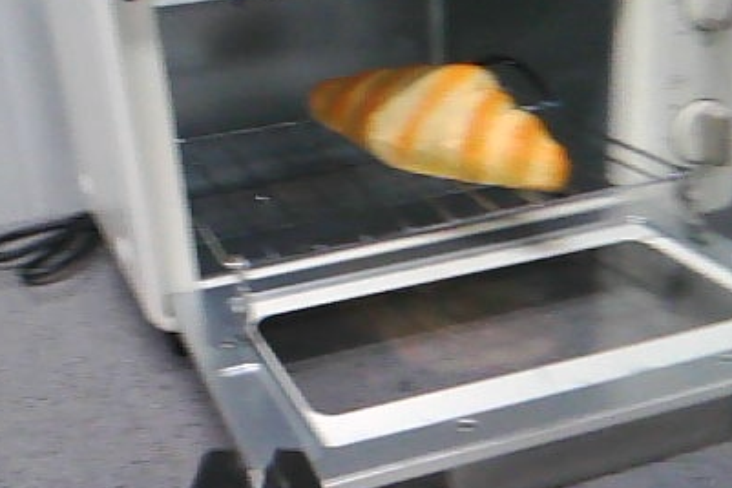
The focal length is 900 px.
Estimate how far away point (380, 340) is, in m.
0.47
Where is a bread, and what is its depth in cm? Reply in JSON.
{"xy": [444, 127], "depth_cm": 44.9}
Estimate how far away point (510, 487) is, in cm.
34.8
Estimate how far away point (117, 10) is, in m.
0.38
